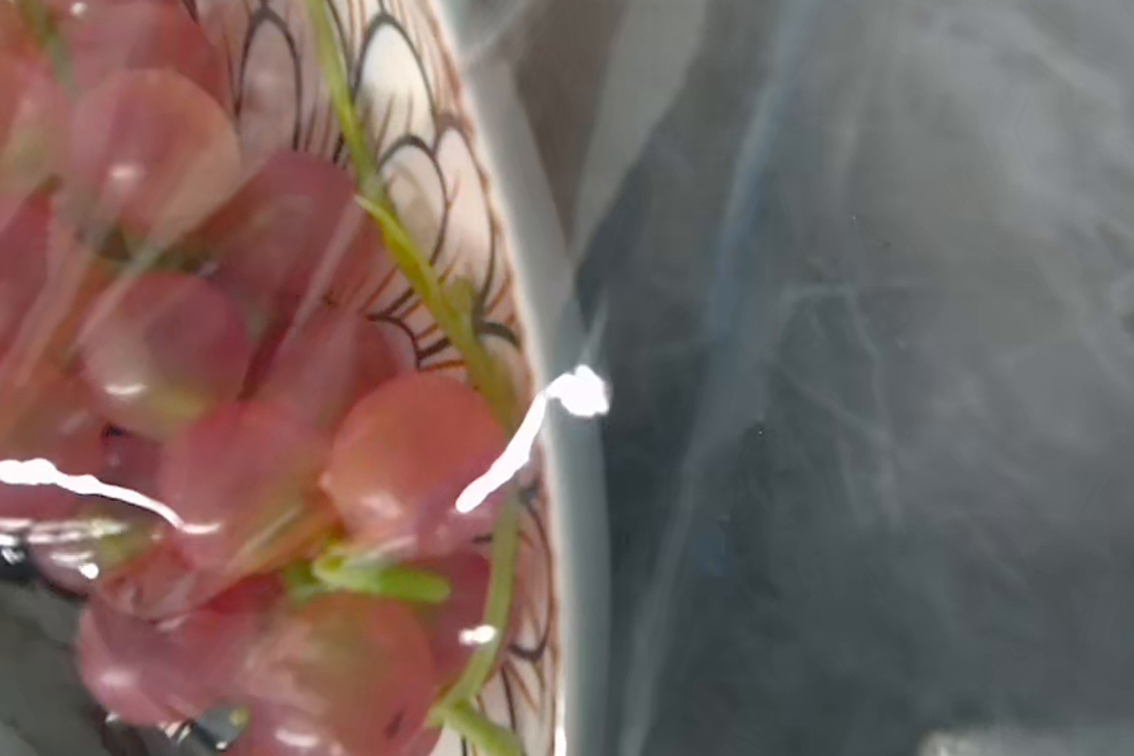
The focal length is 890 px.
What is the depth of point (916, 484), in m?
0.095
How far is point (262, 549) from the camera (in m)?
0.096
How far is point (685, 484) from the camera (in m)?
0.112
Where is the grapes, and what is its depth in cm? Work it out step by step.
Pixel: (190, 348)
Edges: (97, 313), (238, 396)
Size in the image = √((238 − 97)² + (396 − 313)²) = 164 px
Actual size ≈ 1.8 cm
Distance from the camera = focal length × actual size / size in the image = 890 × 1.8 / 164 = 9.8 cm
